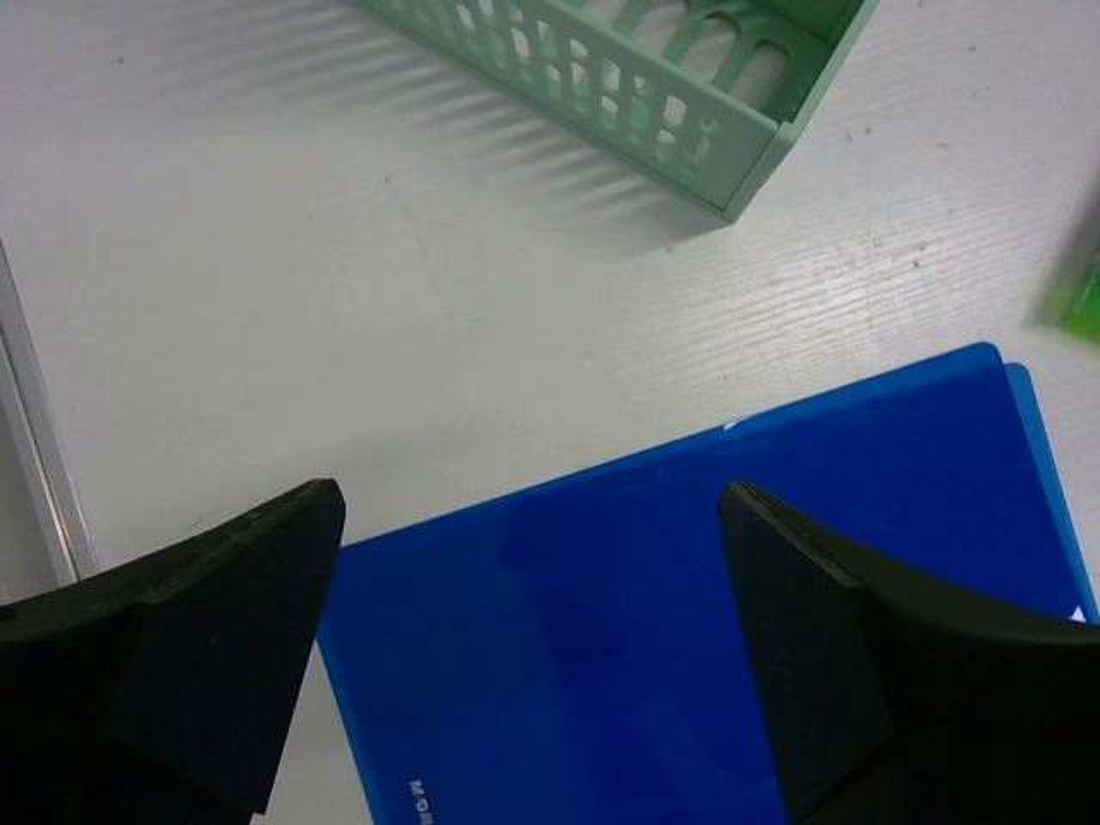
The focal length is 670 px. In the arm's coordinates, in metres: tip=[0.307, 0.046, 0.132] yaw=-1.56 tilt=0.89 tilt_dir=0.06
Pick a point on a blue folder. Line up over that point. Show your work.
Blue folder: pixel (537, 660)
Going straight down, the gripper lands at: (562, 462)
Error right in the picture ≈ -0.012 m
Error up in the picture ≈ -0.085 m
Picture right, in the arm's axes = (cos(yaw), sin(yaw)) = (cos(-1.56), sin(-1.56)) = (0.011, -1.000)
Picture up, in the arm's axes = (-sin(yaw), cos(yaw)) = (1.000, 0.011)
Move = error right × picture right + error up × picture up = -0.012 × (0.011, -1.000) + (-0.085) × (1.000, 0.011) = (-0.085, 0.011) m
New position = tip + move = (0.307, 0.046) + (-0.085, 0.011) = (0.222, 0.057) m
Distance to move = √((-0.085)² + 0.011²) = 0.086 m
Lined up already (within 0.02 m)? 0.086 ≥ 0.02, so no
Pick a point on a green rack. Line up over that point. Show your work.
Green rack: pixel (705, 129)
Going straight down, the gripper lands at: (562, 462)
Error right in the picture ≈ 0.051 m
Error up in the picture ≈ 0.110 m
Picture right, in the arm's axes = (cos(yaw), sin(yaw)) = (cos(-1.56), sin(-1.56)) = (0.011, -1.000)
Picture up, in the arm's axes = (-sin(yaw), cos(yaw)) = (1.000, 0.011)
Move = error right × picture right + error up × picture up = 0.051 × (0.011, -1.000) + 0.110 × (1.000, 0.011) = (0.111, -0.050) m
New position = tip + move = (0.307, 0.046) + (0.111, -0.050) = (0.418, -0.004) m
Distance to move = √(0.111² + (-0.050)²) = 0.122 m
Lined up already (within 0.02 m)? 0.122 ≥ 0.02, so no
